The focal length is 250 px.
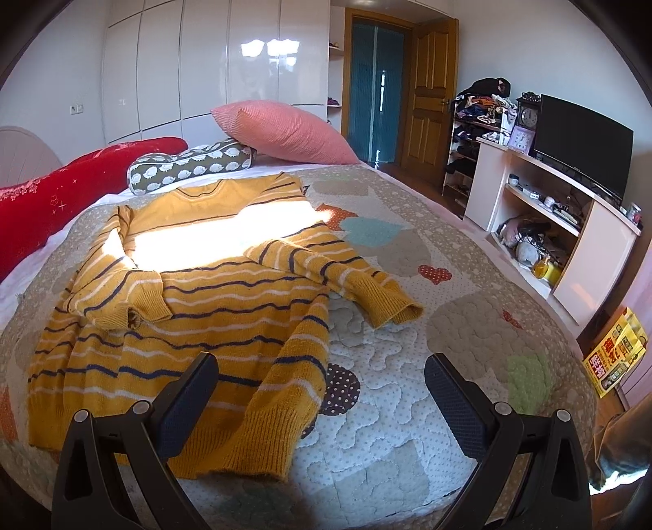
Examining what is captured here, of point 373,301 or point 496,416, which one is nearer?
point 496,416

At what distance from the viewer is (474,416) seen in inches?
2.46

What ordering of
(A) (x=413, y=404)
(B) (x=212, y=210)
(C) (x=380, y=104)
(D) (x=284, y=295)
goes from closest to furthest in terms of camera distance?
1. (A) (x=413, y=404)
2. (D) (x=284, y=295)
3. (B) (x=212, y=210)
4. (C) (x=380, y=104)

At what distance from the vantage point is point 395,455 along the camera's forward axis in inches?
5.27

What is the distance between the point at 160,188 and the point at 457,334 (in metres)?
0.770

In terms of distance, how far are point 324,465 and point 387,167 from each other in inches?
129.79

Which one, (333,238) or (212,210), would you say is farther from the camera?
(212,210)

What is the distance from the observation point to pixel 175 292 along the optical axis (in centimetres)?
23.9

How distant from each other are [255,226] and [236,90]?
2006 millimetres

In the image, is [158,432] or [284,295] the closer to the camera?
[158,432]

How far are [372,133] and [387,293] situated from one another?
10.868 feet

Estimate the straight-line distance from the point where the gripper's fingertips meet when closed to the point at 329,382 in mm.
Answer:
58

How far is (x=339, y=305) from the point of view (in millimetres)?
244

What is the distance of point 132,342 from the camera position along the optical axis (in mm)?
160

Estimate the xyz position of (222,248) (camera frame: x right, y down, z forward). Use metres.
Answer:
(-0.132, -0.043, 0.314)

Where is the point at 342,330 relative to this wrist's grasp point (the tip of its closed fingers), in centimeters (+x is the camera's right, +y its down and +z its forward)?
(1.8, 0.8, 9.0)

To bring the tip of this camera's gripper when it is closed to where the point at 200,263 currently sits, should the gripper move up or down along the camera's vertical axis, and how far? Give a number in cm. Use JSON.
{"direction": "up", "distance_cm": 5.8}

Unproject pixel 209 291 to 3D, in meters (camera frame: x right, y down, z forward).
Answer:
(-0.116, 0.011, 0.242)

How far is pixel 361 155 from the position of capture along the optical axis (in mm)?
3014

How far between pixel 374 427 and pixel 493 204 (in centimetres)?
162.3

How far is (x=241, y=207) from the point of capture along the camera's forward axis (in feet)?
1.406

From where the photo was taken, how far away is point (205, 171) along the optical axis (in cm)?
64.1

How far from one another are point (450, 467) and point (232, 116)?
0.870 meters

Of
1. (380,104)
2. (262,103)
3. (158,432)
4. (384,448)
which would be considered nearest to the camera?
(158,432)

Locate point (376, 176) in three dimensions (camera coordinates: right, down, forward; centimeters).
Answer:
(14.2, -26.9, 59.4)

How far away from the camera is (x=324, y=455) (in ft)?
0.444

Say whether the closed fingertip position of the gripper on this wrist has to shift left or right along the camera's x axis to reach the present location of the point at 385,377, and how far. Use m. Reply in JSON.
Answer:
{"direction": "right", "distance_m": 0.048}
